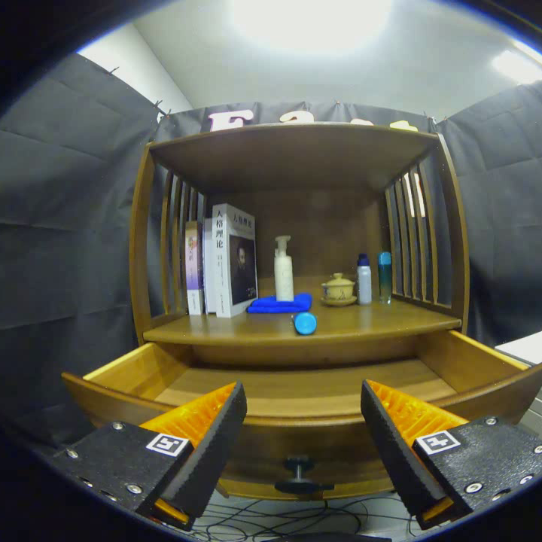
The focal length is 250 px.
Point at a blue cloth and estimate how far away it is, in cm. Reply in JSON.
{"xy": [266, 306], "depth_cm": 53.5}
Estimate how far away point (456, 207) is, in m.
0.344
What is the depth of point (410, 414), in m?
0.095
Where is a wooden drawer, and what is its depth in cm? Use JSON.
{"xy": [302, 422], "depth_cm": 15.2}
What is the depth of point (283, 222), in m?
0.681
